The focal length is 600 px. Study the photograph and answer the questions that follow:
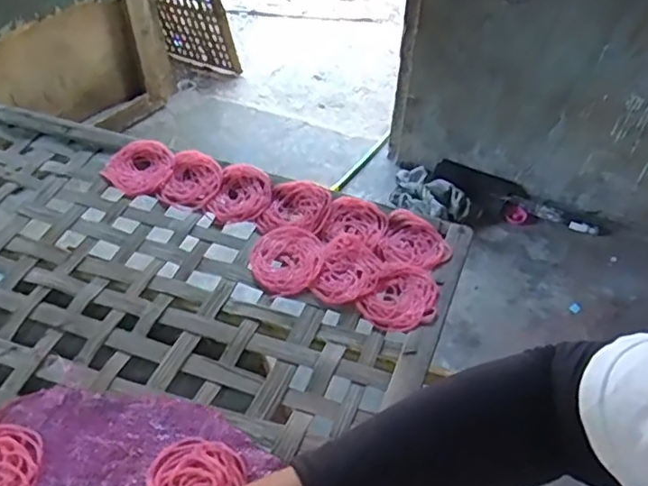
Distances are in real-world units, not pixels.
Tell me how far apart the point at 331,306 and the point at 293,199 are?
136mm

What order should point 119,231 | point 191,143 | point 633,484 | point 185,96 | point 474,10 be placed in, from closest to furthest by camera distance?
point 633,484, point 119,231, point 474,10, point 191,143, point 185,96

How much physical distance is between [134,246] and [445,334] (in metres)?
1.087

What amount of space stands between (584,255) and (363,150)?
0.741m

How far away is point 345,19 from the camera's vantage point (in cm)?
267.9

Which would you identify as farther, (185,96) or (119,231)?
(185,96)

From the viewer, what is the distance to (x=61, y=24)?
1.676 meters

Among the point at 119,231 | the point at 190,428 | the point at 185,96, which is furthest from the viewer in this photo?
the point at 185,96

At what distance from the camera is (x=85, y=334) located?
1.717ft

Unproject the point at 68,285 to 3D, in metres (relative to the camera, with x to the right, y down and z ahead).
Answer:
(-0.238, 0.039, 0.553)

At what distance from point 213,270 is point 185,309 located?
0.161 feet

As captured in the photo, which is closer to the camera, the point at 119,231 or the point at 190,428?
the point at 190,428

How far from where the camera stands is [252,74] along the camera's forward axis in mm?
2268

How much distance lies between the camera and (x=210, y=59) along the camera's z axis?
7.339 ft

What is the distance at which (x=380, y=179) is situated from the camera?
6.227ft

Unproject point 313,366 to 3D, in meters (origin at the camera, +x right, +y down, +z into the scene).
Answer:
(-0.009, 0.104, 0.503)

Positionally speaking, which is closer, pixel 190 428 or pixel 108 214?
pixel 190 428

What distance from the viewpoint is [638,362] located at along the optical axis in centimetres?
30.1

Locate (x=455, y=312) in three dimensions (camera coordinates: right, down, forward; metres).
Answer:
(0.346, 0.184, 1.581)

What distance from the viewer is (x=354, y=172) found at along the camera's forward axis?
1936 millimetres

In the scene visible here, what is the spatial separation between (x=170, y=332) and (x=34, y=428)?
0.129m

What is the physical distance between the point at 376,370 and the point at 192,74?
6.475 ft

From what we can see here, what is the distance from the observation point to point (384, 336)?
0.528 m
